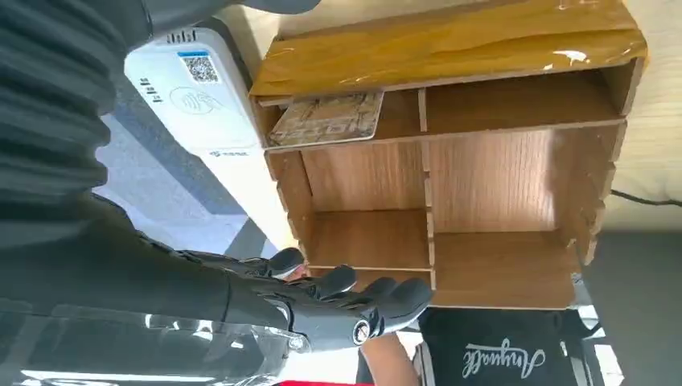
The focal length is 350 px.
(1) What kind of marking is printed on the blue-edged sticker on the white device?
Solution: A QR code
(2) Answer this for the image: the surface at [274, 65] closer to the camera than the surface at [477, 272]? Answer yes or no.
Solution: yes
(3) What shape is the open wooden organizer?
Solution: It is a rectangular box shape with open compartments.
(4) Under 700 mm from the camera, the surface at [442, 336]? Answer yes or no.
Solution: no
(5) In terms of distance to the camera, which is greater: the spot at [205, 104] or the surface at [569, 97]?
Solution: the spot at [205, 104]
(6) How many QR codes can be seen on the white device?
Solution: One
